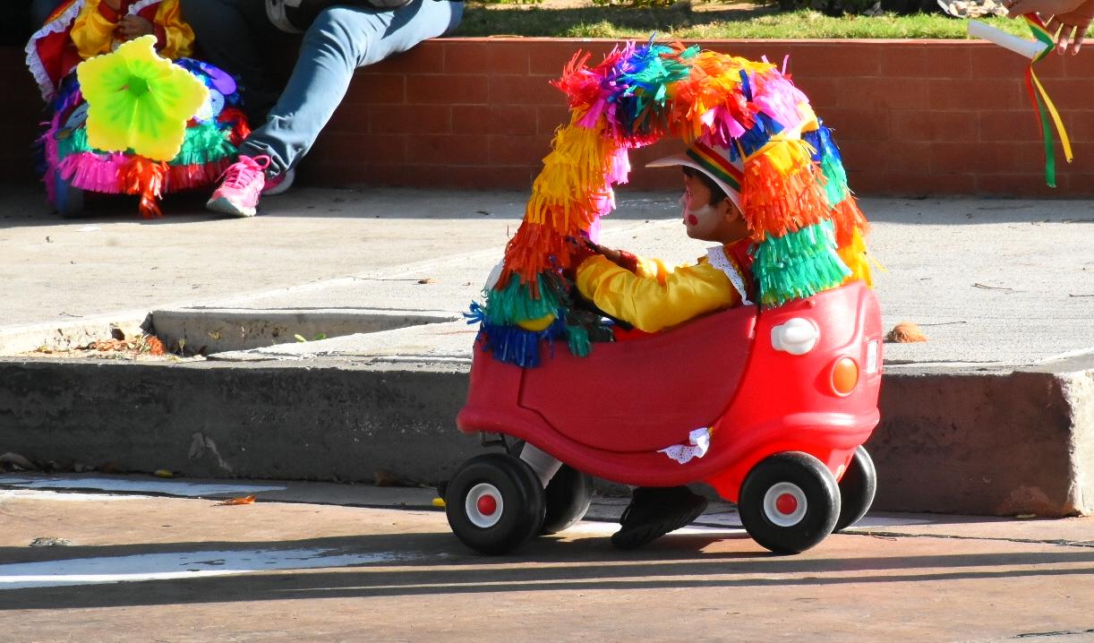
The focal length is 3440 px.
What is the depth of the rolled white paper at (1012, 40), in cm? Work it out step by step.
Edge pixels: (967, 28), (1043, 53)
Physical size ≈ 20.6 cm
Apparent size = √((1043 − 967)² + (53 − 28)²) = 80 px
Depth = focal length × physical size / apparent size = 3440 × 20.6 / 80 = 885.8 cm
